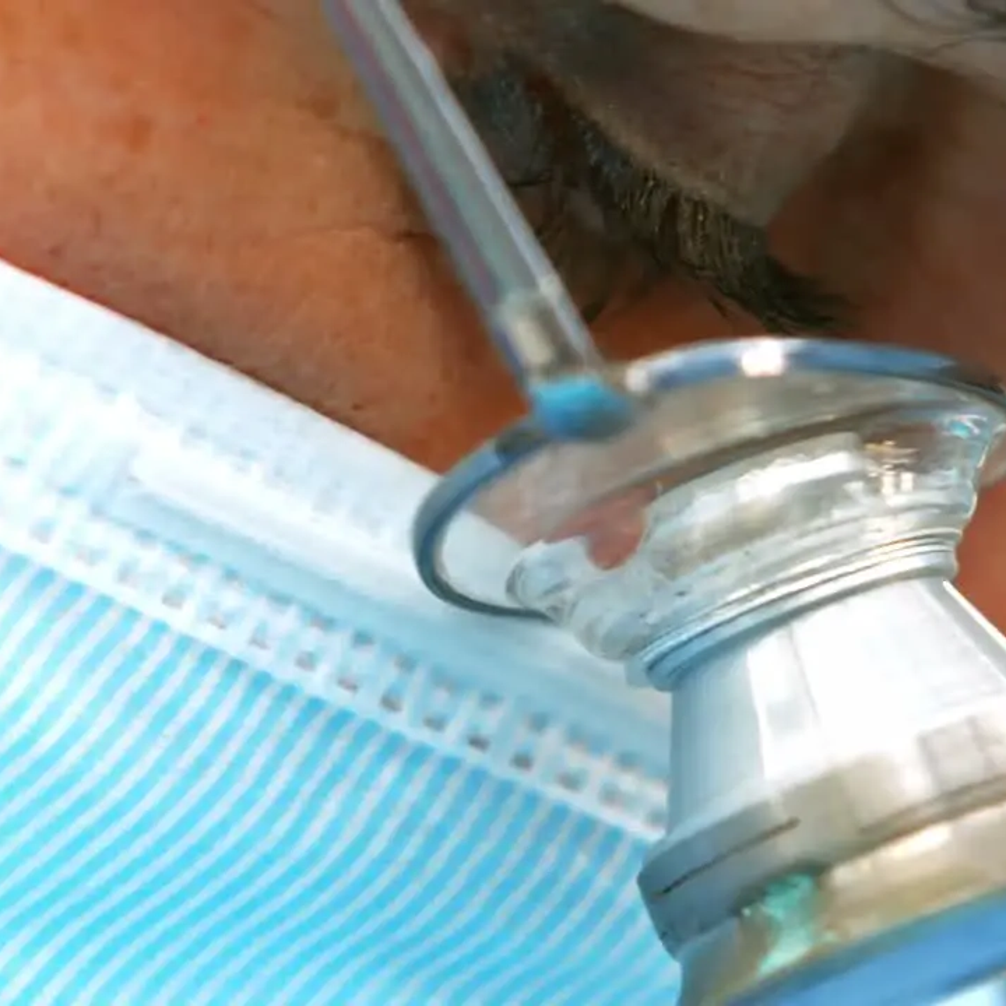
Measured along its longest side, the chrome ring at pixel <676, 380> is about 4.7 cm.
